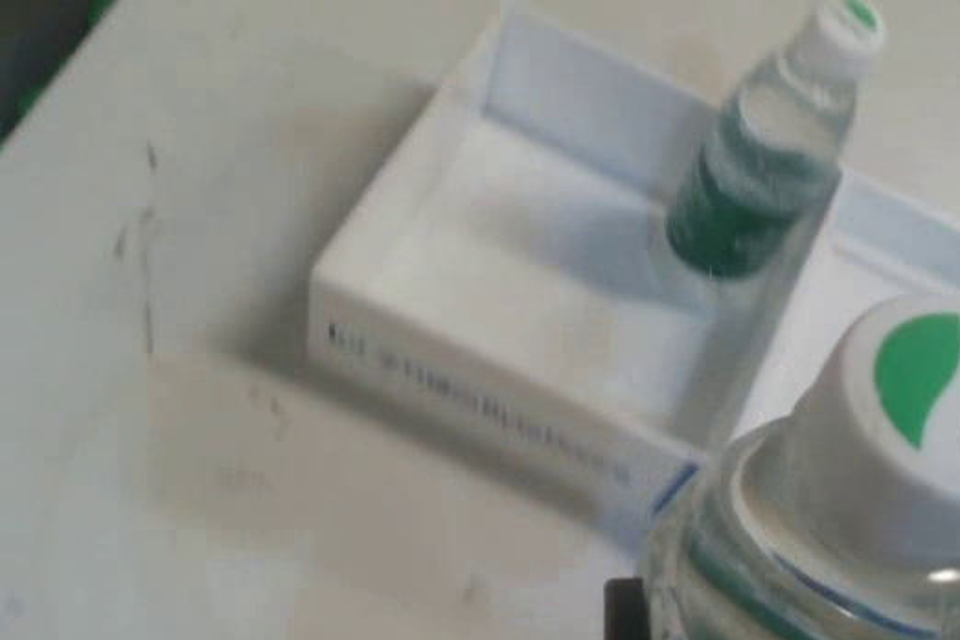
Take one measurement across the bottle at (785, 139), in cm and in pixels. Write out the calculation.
Actual span ~ 6.2 cm
Edge pixels: (723, 106), (838, 167)
Apparent span = sqrt((838 - 723)**2 + (167 - 106)**2) = 130 px
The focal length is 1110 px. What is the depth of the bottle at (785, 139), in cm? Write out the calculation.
Depth = focal length * actual span / apparent span = 1110 * 6.2 / 130 = 52.9 cm
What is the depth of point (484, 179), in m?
0.608
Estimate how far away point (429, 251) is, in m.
0.579
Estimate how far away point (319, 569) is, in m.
0.500
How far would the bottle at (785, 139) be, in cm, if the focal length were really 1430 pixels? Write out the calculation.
Depth = focal length * actual span / apparent span = 1430 * 6.2 / 130 = 68.2 cm
